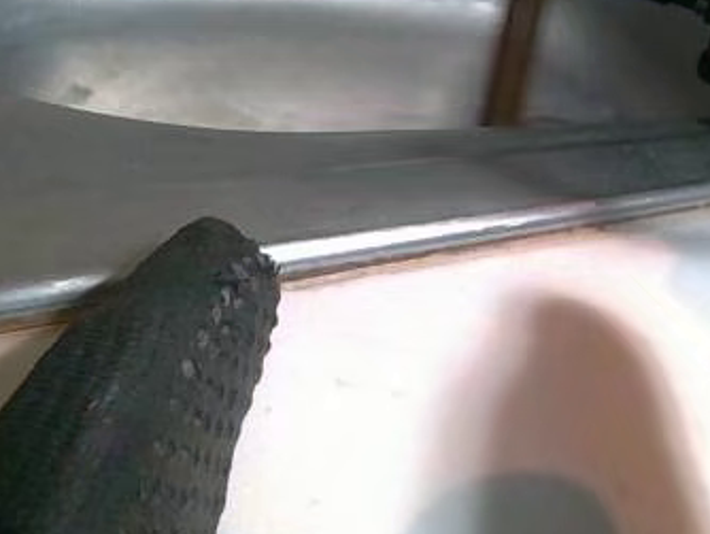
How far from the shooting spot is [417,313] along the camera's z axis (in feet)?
0.38

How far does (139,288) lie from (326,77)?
407mm

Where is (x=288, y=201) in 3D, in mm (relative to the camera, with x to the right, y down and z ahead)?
(-9, -9, 120)

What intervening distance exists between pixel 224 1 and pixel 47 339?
0.42 metres

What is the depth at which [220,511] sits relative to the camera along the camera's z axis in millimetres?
85

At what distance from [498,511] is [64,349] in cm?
5.4

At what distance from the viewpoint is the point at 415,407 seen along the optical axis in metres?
0.11

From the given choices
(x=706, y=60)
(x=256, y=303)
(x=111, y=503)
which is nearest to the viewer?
(x=111, y=503)

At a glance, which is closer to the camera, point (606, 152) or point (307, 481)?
point (307, 481)

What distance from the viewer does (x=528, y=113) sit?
1.636 feet

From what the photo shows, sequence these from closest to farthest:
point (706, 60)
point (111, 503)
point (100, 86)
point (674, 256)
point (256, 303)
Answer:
point (111, 503)
point (256, 303)
point (674, 256)
point (706, 60)
point (100, 86)

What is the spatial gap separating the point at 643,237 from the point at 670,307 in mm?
14

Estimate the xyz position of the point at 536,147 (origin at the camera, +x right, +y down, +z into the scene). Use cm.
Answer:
(3.0, -2.0, 14.0)

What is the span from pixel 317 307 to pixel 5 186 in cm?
4.2

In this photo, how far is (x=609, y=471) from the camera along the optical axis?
107mm

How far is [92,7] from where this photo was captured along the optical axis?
45.4 centimetres

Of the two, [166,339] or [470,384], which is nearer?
[166,339]

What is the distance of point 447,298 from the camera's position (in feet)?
0.39

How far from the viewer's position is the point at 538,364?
0.11 metres

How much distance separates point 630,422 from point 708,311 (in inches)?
1.01

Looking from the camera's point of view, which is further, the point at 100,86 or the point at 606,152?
the point at 100,86

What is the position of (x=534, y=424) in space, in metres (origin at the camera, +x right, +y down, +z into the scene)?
(0.023, 0.020, 0.109)

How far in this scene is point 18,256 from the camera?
103mm
